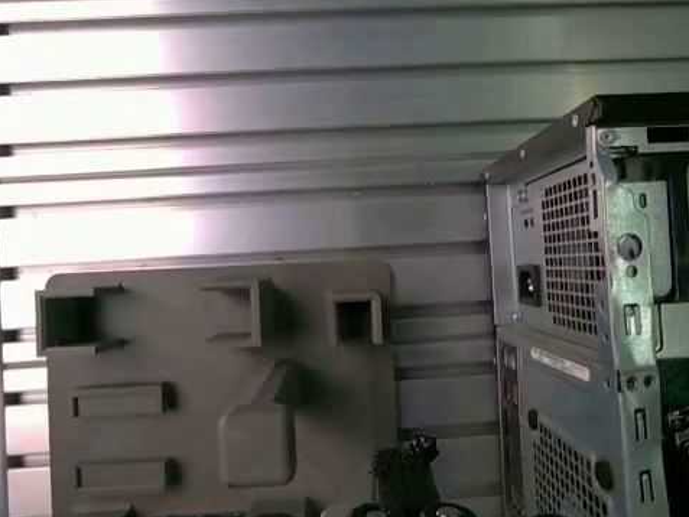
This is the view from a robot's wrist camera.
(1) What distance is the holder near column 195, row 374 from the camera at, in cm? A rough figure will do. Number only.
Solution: 36
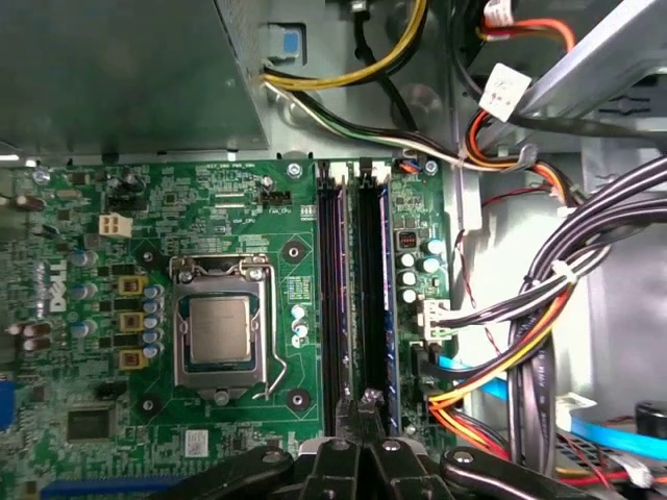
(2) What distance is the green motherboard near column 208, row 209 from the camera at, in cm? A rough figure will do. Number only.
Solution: 22
